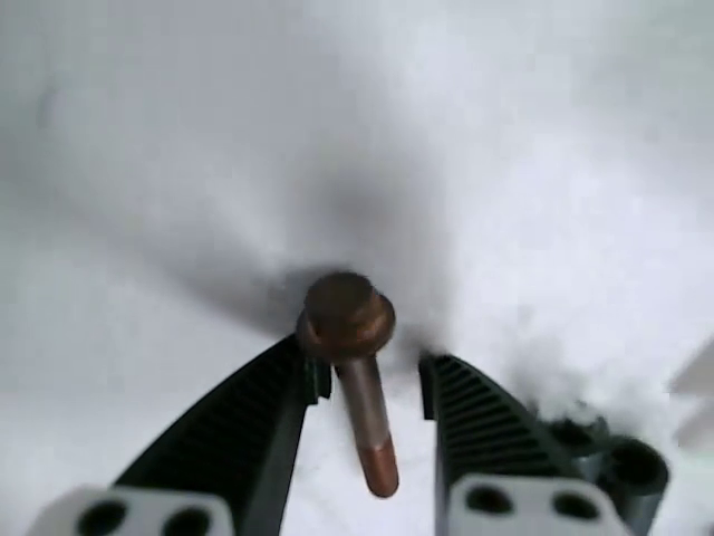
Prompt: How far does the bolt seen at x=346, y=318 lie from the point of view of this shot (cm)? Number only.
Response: 10

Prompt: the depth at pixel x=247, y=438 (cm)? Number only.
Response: 9

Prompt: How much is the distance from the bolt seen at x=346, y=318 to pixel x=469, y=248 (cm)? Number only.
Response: 3

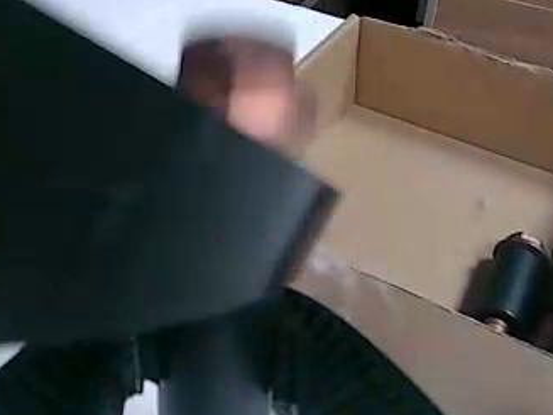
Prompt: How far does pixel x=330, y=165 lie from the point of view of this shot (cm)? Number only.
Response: 37

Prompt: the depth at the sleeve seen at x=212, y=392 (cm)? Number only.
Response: 13

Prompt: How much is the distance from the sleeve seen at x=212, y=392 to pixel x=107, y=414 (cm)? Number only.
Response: 3

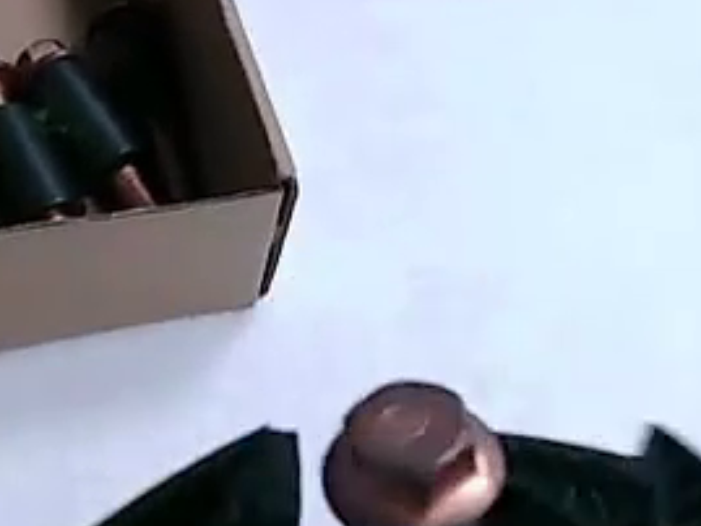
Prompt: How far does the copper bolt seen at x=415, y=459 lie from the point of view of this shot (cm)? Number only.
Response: 13

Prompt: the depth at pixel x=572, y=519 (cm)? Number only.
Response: 14

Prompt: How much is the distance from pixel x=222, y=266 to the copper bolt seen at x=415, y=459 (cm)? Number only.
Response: 16

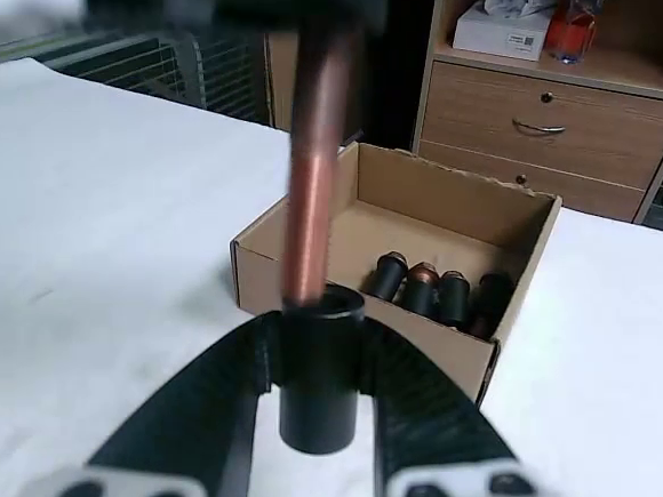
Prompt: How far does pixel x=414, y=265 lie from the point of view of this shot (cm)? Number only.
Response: 36

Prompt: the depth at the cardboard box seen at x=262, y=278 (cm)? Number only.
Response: 29

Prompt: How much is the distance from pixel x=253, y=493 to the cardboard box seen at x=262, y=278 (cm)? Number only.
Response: 11

